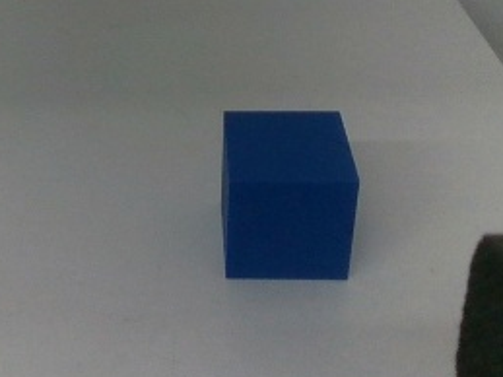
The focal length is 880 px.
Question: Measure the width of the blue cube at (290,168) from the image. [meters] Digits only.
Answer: 0.050

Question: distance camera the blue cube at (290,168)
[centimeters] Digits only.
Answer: 33.4

